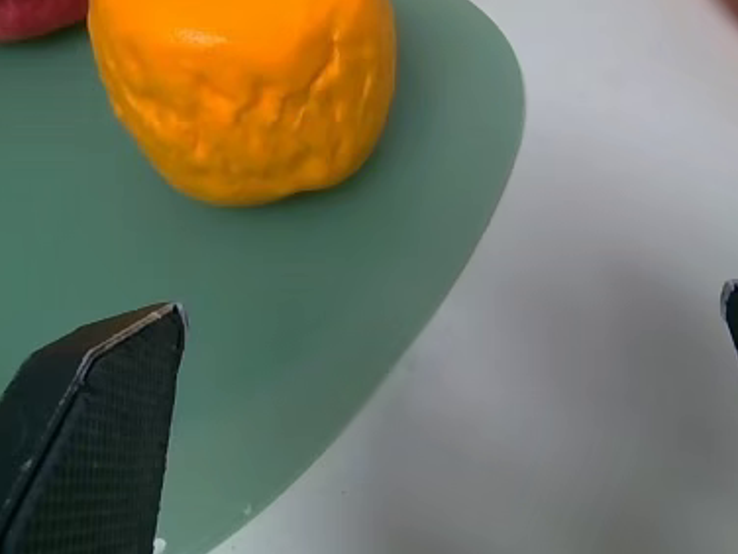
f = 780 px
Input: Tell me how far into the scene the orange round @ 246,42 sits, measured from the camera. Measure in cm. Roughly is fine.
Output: 15 cm
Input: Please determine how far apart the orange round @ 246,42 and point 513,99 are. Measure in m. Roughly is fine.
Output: 0.08 m
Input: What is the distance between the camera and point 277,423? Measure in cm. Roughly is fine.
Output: 16 cm
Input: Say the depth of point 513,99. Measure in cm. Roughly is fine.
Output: 21 cm
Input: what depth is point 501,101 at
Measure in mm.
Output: 206 mm
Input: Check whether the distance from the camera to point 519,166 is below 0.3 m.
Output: yes
